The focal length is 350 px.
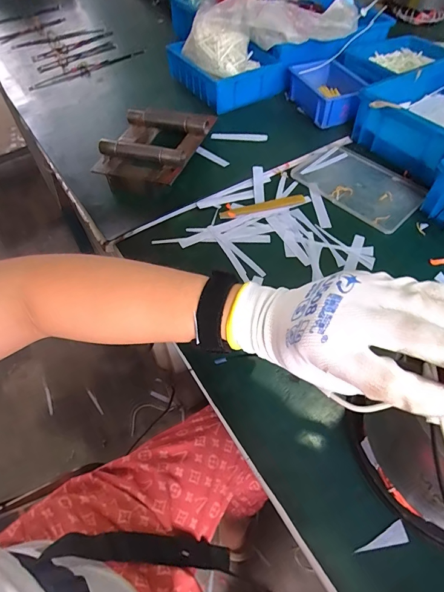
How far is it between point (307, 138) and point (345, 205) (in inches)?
6.60

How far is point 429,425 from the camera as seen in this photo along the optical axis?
20.1cm

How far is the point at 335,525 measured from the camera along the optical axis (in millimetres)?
304

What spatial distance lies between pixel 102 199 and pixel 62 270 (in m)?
0.274

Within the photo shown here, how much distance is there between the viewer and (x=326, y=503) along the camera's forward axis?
31.4 cm

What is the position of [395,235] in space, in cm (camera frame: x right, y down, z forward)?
(24.5, -8.5, 49.8)

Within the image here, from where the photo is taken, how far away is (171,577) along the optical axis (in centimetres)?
42.2

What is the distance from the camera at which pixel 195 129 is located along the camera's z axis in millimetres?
573

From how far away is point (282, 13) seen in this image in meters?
0.621

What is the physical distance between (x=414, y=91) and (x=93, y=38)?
2.655ft

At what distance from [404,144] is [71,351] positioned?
1101 millimetres

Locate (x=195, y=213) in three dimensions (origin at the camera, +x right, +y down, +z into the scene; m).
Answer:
(-0.039, -0.120, 0.519)

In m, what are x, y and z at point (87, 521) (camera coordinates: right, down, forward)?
(-0.170, 0.285, 0.448)

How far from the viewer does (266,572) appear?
2.898ft

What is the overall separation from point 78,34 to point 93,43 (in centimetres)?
6.0

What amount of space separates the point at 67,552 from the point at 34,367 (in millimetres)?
974

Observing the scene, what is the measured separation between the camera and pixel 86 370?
118.7 centimetres

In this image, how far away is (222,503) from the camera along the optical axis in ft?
1.814

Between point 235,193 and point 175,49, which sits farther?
point 175,49

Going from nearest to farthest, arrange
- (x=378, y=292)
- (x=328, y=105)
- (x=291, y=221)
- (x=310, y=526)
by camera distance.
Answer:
(x=378, y=292) → (x=310, y=526) → (x=291, y=221) → (x=328, y=105)

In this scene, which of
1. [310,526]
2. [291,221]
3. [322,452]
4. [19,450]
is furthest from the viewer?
[19,450]

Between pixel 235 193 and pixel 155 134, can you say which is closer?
pixel 235 193

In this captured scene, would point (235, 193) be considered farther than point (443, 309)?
Yes
